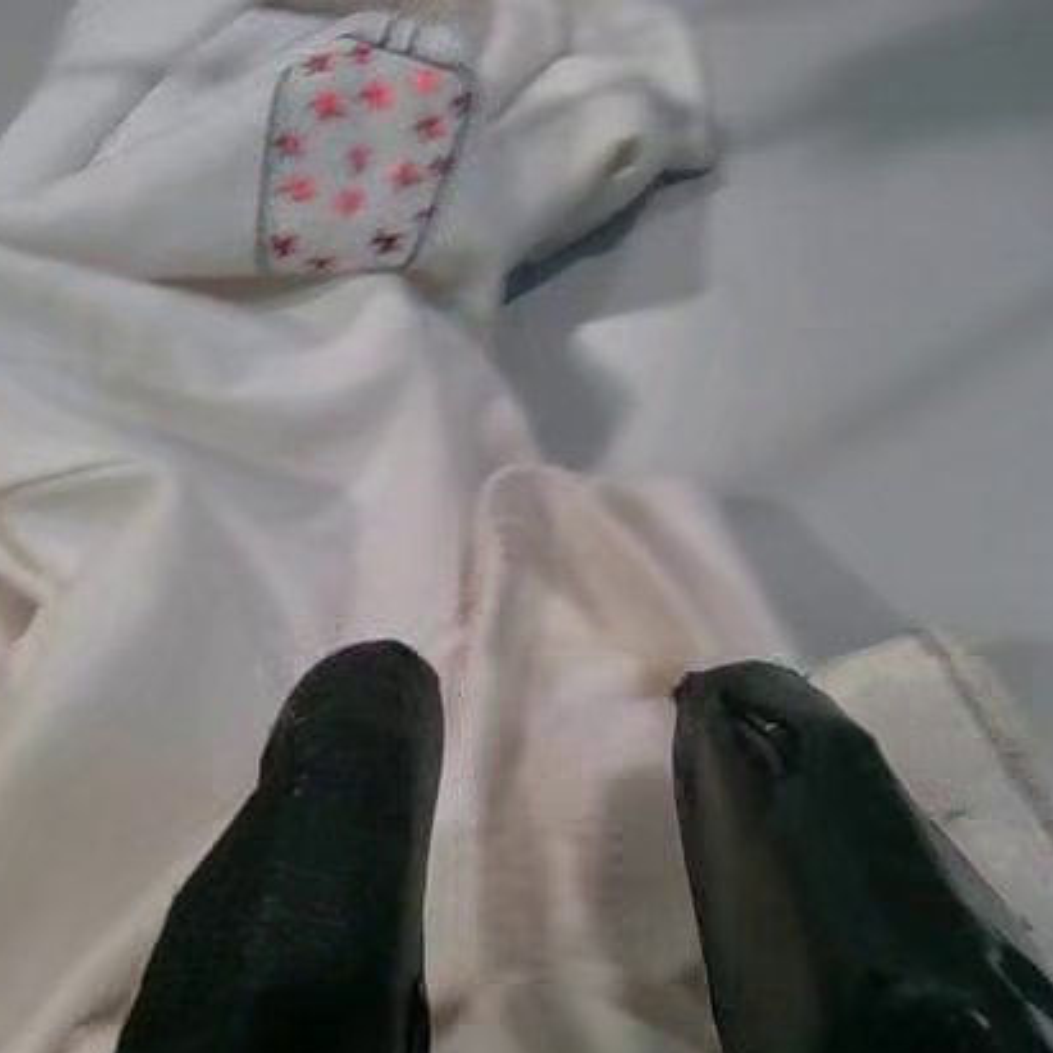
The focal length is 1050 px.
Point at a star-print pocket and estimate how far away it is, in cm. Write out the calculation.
Location: (359, 160)
Edge pixels: (265, 141), (459, 155)
Apparent size = sqrt((459 - 265)**2 + (155 - 141)**2) = 195 px
Actual size ~ 3.5 cm
Depth = focal length * actual size / apparent size = 1050 * 3.5 / 195 = 18.8 cm
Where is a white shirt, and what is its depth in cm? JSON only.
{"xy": [103, 590], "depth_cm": 14.6}
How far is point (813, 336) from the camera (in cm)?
20.5
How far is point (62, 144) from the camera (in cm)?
20.2
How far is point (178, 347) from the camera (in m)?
0.175
